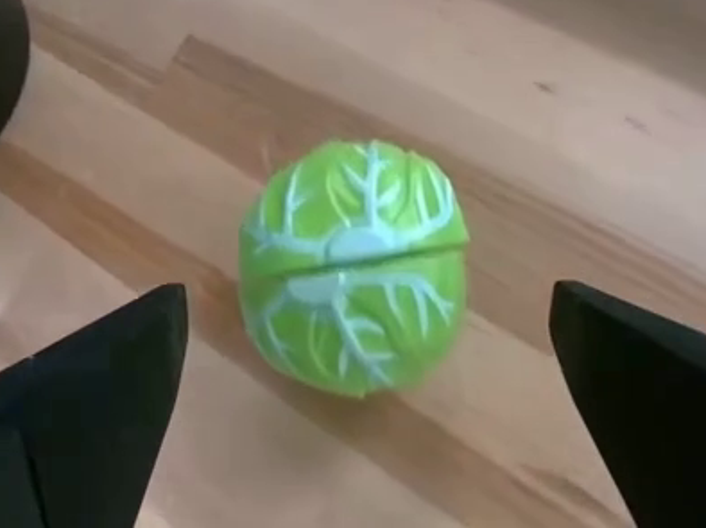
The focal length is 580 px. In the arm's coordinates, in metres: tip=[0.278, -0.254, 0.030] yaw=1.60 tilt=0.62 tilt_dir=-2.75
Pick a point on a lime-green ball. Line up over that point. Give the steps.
Lime-green ball: pixel (352, 235)
Spot straight below the gripper: (377, 305)
Error right in the image ≈ -0.004 m
Error up in the image ≈ 0.013 m
Image right, in the arm's axes = (cos(yaw), sin(yaw)) = (cos(1.60), sin(1.60)) = (-0.029, 1.000)
Image up, in the arm's axes = (-sin(yaw), cos(yaw)) = (-1.000, -0.029)
Move = error right × image right + error up × image up = -0.004 × (-0.029, 1.000) + 0.013 × (-1.000, -0.029) = (-0.013, -0.004) m
Goal = tip + move = (0.278, -0.254) + (-0.013, -0.004) = (0.265, -0.258) m
Distance to move = √((-0.013)² + (-0.004)²) = 0.014 m
Lined up before the move (within 0.02 m)? 0.014 < 0.02, so yes
